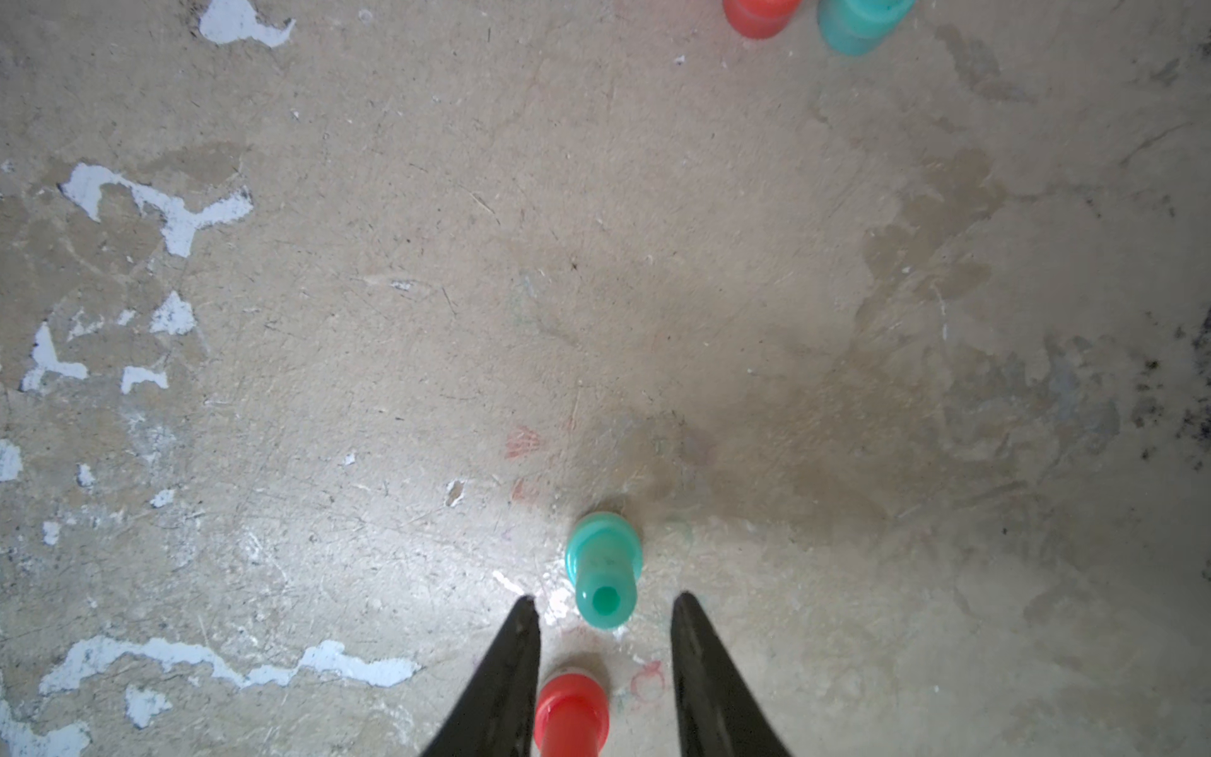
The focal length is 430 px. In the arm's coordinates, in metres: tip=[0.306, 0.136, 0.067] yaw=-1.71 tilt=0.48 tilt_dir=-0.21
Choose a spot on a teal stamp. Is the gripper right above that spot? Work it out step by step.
Teal stamp: pixel (603, 569)
Spot straight below the gripper: (602, 571)
Gap right in the picture ≈ 0.000 m
Gap up in the picture ≈ 0.001 m
Picture right, in the arm's axes = (cos(yaw), sin(yaw)) = (cos(-1.71), sin(-1.71)) = (-0.139, -0.990)
Picture up, in the arm's axes = (-sin(yaw), cos(yaw)) = (0.990, -0.139)
Move = gap right · picture right + gap up · picture up = 0.000 · (-0.139, -0.990) + 0.001 · (0.990, -0.139) = (0.001, 0.000) m
New position = tip + move = (0.306, 0.136) + (0.001, 0.000) = (0.307, 0.136) m
Distance to move = √(0.001² + 0.000²) = 0.001 m
Lined up (within 0.02 m)? 0.001 < 0.02, so yes
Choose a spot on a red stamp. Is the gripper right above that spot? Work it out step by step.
Red stamp: pixel (571, 715)
Spot straight below the gripper: (602, 571)
Gap right in the picture ≈ -0.009 m
Gap up in the picture ≈ -0.050 m
Picture right, in the arm's axes = (cos(yaw), sin(yaw)) = (cos(-1.71), sin(-1.71)) = (-0.139, -0.990)
Picture up, in the arm's axes = (-sin(yaw), cos(yaw)) = (0.990, -0.139)
Move = gap right · picture right + gap up · picture up = -0.009 · (-0.139, -0.990) + (-0.050) · (0.990, -0.139) = (-0.048, 0.016) m
New position = tip + move = (0.306, 0.136) + (-0.048, 0.016) = (0.258, 0.152) m
Distance to move = √((-0.048)² + 0.016²) = 0.051 m
Lined up (within 0.02 m)? 0.051 ≥ 0.02, so no
